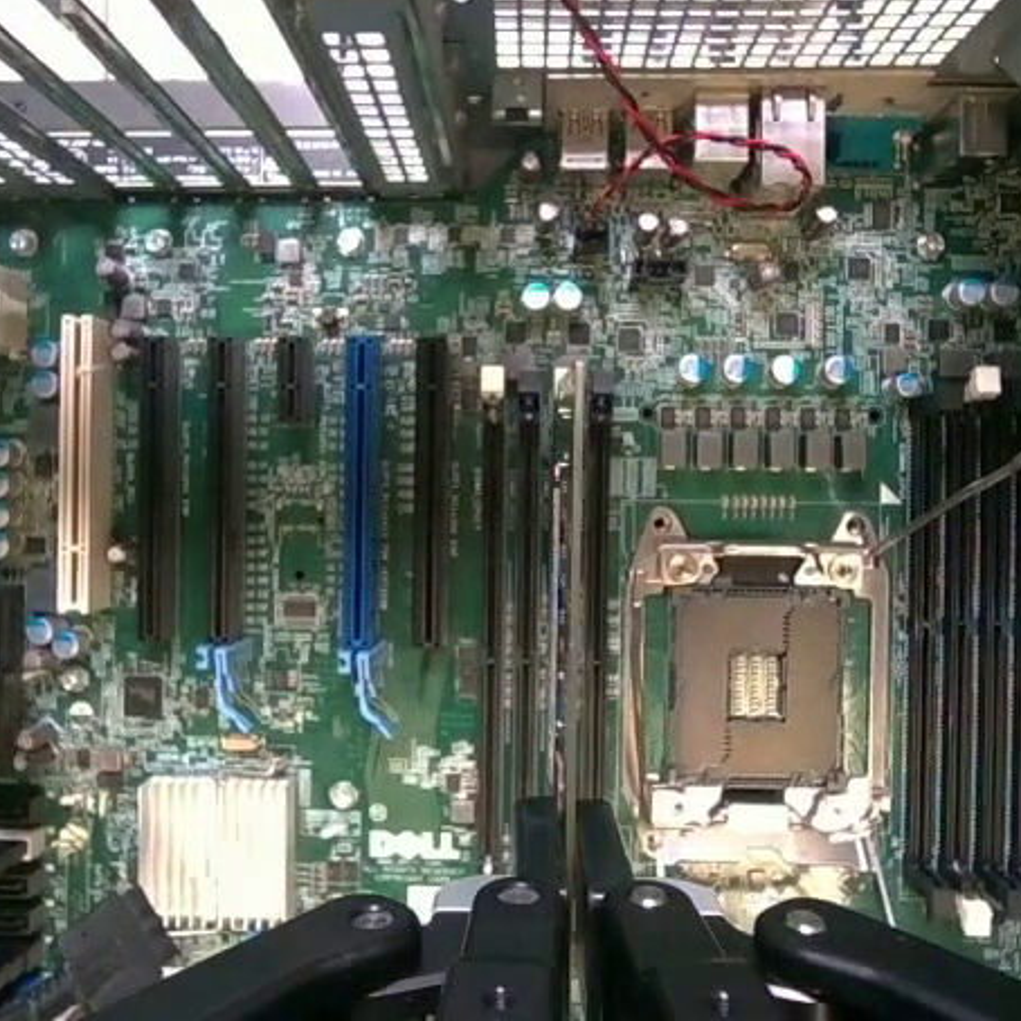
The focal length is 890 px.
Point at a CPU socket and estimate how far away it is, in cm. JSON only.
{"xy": [759, 673], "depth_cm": 26.0}
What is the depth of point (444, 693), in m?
0.265
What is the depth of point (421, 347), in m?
0.257
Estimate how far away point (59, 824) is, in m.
0.269
